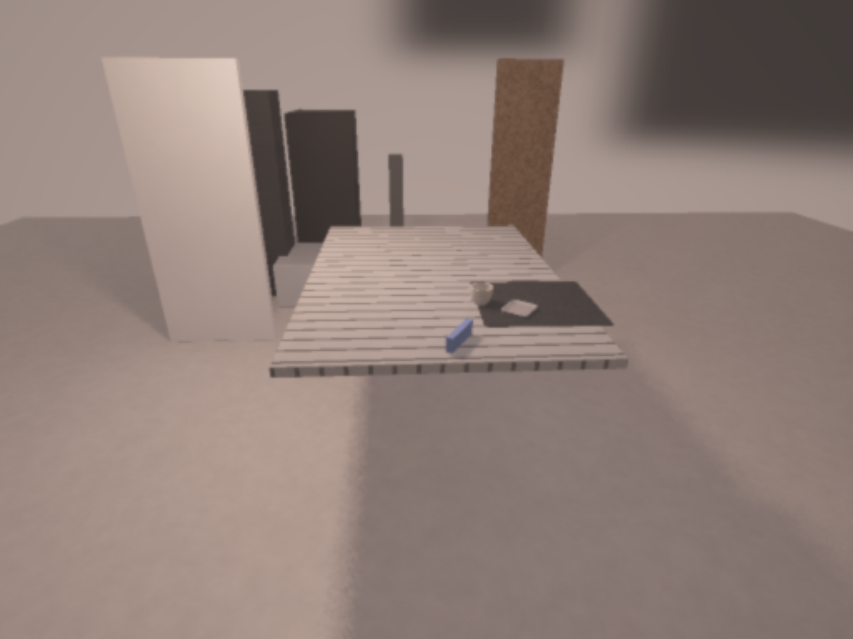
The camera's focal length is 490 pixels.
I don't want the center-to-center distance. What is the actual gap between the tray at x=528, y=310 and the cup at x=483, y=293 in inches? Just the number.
1.9
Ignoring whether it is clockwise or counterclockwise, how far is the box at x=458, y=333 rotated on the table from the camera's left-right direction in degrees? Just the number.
62
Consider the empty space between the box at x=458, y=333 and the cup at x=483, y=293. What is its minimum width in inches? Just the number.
6.5
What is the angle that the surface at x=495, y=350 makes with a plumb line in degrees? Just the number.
90
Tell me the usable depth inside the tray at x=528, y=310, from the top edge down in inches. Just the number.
0.3
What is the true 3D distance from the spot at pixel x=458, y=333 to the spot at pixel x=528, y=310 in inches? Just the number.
11.9
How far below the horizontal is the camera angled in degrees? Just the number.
25
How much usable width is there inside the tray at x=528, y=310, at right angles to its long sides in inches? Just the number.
2.9
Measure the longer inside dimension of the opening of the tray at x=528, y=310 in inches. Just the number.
3.4
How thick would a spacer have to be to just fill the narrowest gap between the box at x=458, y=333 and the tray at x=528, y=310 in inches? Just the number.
6.0
